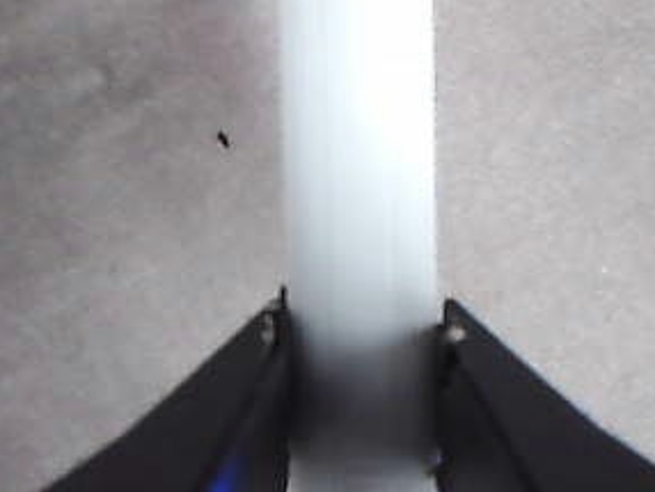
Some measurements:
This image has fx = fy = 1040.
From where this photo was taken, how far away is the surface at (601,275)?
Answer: 313 millimeters.
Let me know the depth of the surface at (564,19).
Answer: 327 millimeters.
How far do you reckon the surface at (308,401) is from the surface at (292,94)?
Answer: 36 millimeters.
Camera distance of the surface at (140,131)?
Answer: 304 millimeters.
